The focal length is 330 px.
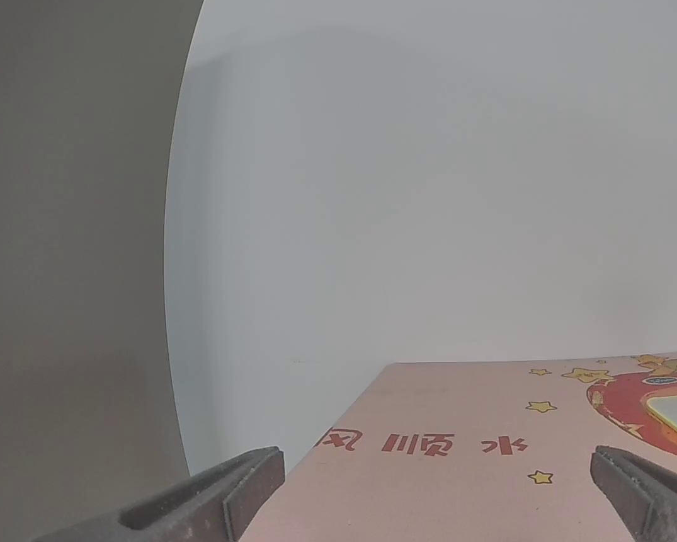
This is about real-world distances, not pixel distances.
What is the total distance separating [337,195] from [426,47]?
365 millimetres

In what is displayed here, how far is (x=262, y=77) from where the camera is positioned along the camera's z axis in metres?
0.710

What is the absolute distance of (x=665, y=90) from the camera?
42.6 centimetres

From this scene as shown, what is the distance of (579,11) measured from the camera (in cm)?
49.8

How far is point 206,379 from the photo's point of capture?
695mm

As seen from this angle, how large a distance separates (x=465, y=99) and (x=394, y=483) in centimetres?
63.7

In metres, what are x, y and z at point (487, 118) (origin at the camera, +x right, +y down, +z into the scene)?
(0.267, -0.297, 0.552)

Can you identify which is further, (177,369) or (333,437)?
(177,369)

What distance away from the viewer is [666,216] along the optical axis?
1.390 feet

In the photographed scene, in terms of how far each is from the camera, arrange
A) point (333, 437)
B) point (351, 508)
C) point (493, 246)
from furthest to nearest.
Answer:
1. point (493, 246)
2. point (333, 437)
3. point (351, 508)

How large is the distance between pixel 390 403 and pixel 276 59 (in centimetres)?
74.9

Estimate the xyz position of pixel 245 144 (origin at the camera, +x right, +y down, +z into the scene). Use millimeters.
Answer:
(-208, -269, 707)

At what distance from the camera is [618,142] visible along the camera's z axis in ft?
1.526

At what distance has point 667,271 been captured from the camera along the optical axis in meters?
0.415

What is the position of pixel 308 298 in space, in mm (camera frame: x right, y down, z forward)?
(-57, 51, 632)

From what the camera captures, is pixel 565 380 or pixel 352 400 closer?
pixel 565 380

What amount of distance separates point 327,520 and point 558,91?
75.1 cm

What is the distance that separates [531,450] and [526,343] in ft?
1.038

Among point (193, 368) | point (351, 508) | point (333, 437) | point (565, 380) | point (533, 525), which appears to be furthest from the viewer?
point (193, 368)

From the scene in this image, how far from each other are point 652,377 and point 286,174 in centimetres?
74.5

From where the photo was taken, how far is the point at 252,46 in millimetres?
731

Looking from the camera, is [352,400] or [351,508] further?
[352,400]

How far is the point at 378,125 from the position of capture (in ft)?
2.021
